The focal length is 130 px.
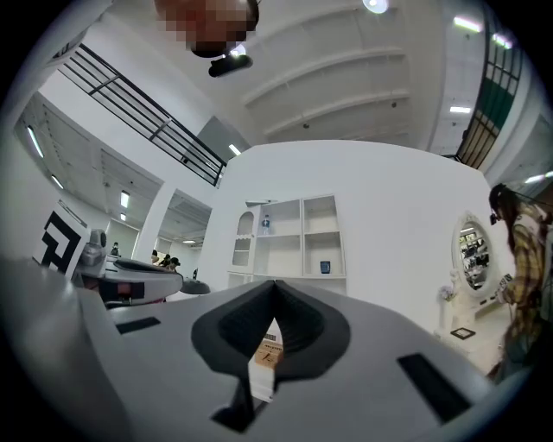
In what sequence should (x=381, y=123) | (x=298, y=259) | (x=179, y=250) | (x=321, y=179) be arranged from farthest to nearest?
1. (x=179, y=250)
2. (x=381, y=123)
3. (x=321, y=179)
4. (x=298, y=259)

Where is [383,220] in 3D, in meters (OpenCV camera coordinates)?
(0.860, 0.021, 0.882)

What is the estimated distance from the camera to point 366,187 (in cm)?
105.0

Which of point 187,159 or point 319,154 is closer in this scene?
point 319,154

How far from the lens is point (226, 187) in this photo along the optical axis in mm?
2294

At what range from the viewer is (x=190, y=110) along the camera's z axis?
2224 mm

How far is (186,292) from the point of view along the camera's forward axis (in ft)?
3.509

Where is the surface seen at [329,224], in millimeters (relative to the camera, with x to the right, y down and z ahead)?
(471, 61, 1114)

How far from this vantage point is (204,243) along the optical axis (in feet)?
6.468

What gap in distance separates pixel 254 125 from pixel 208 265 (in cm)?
456.9

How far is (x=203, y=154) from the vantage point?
243.8 centimetres

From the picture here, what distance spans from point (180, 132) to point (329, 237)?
10.711 ft

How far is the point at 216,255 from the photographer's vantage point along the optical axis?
169.7cm

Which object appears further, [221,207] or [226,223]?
[221,207]

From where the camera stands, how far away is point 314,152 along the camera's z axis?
1561 mm

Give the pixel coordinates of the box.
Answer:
(270, 350)

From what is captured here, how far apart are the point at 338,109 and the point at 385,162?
3.552 metres

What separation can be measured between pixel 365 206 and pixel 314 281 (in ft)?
2.531
